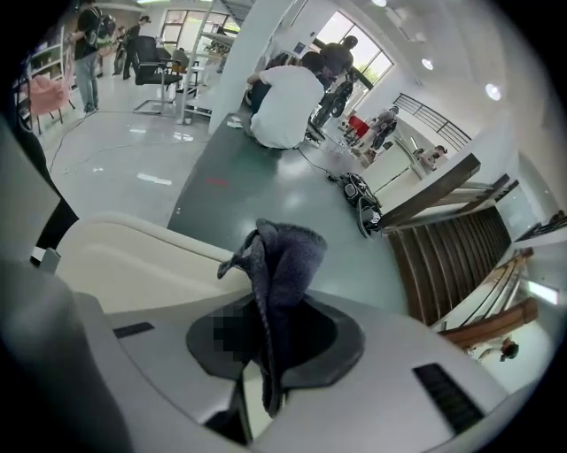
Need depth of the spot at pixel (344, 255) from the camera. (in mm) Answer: In this image, the depth of the spot at pixel (344, 255) is roughly 822 mm.
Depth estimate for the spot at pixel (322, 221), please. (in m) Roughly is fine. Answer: In camera coordinates, the spot at pixel (322, 221) has a depth of 0.87 m.
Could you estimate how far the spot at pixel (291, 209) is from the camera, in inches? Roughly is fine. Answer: Relative to the camera, the spot at pixel (291, 209) sits at a depth of 31 in.
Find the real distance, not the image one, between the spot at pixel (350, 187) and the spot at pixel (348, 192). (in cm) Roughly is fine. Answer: Straight-line distance, the spot at pixel (350, 187) to the spot at pixel (348, 192): 6 cm.
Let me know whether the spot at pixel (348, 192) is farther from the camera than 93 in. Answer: no
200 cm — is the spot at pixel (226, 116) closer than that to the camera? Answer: yes
